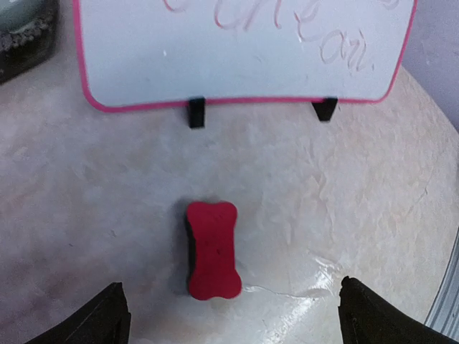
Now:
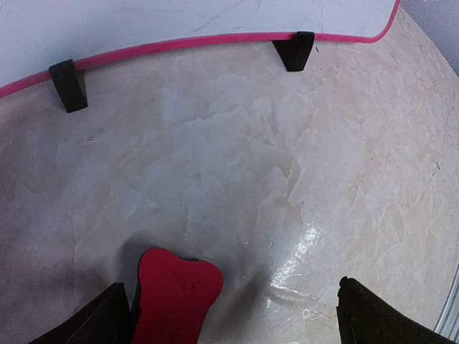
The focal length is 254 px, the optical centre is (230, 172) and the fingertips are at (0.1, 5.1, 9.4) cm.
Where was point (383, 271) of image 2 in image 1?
[381, 253]
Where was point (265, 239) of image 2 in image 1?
[305, 217]
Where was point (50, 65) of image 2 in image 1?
[188, 97]
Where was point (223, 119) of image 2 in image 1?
[283, 146]
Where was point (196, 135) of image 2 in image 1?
[268, 152]
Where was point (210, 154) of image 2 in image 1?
[276, 164]
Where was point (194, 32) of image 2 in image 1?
[270, 93]
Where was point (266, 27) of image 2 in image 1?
[310, 92]
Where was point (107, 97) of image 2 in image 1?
[216, 124]
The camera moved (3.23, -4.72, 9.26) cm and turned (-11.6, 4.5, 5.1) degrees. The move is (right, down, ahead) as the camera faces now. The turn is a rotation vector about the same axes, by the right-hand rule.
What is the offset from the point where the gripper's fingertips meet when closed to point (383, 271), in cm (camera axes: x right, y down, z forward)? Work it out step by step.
Same point in image 1: (381, 253)
Lens distortion: significant, but it mostly cancels in the depth
Without the rotation = (381, 253) rotated by (11.6, -4.5, -5.1) degrees = (354, 185)
Shift in y = 185 - 271 = -86 px
Pixels from centre = 185 - 172 = 13 px
Depth = (focal length × move down - pixels from centre × move ahead) / shift = (254 × (-4.72) - 13 × 9.26) / (-86) = (-1198.88 - 120.38) / (-86) = -1319.26 / (-86) = 15.3 cm
Right of the camera ≈ 11.2 cm
Down from the camera ≈ 7.3 cm
From the fingertips = (right, down, depth) - fingertips = (11.2, 7.3, 15.3) - (0.1, 5.1, 9.4) = (11.1, 2.2, 5.9) cm
Is that point where the fingertips would close? no
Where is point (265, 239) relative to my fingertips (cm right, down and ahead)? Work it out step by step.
Same point in image 1: (305, 217)
Lens distortion: small
Without the rotation = (305, 217) rotated by (11.6, -4.5, -5.1) degrees = (284, 159)
Shift in y = 159 - 239 = -80 px
Pixels from centre = 159 - 172 = -13 px
Depth = (focal length × move down - pixels from centre × move ahead) / shift = (254 × (-4.72) - (-13) × 9.26) / (-80) = (-1198.88 - (-120.38)) / (-80) = -1078.5 / (-80) = 13.5 cm
Right of the camera = (x - centre x) × depth / focal length = (265 - 230) × 13.5 / 254 = 1.9 cm
Down from the camera = (y - centre y) × depth / focal length = (239 - 172) × 13.5 / 254 = 3.6 cm
From the fingertips = (right, down, depth) - fingertips = (1.9, 3.6, 13.5) - (0.1, 5.1, 9.4) = (1.8, -1.5, 4.1) cm
Is that point where the fingertips would close? no
